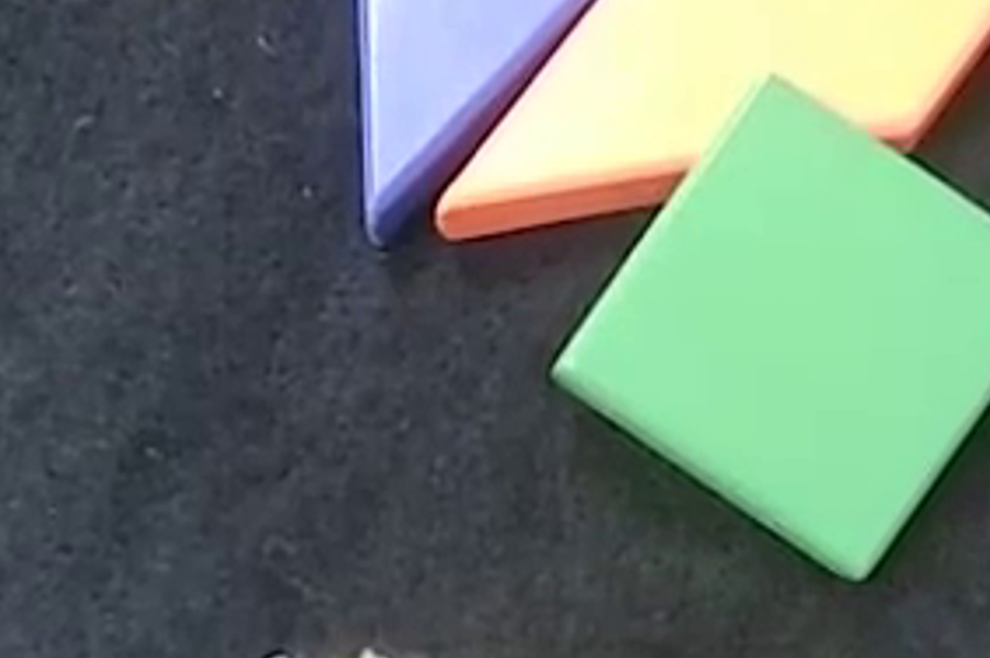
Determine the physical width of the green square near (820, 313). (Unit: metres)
That'd be about 0.034 m.

